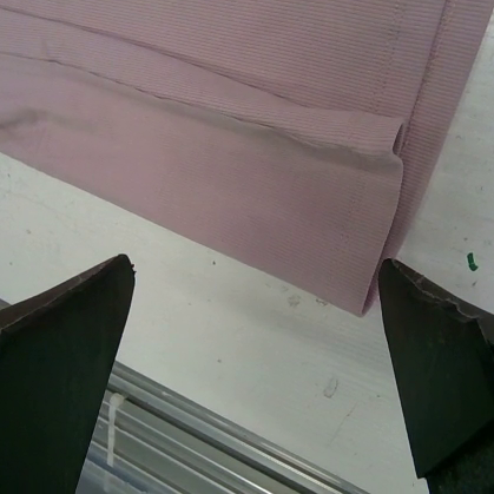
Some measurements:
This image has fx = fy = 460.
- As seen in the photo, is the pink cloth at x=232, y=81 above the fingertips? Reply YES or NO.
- YES
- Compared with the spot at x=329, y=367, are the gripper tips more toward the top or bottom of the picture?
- top
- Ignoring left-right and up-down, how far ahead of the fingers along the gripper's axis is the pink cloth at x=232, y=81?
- 102 millimetres
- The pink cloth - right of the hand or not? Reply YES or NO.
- NO
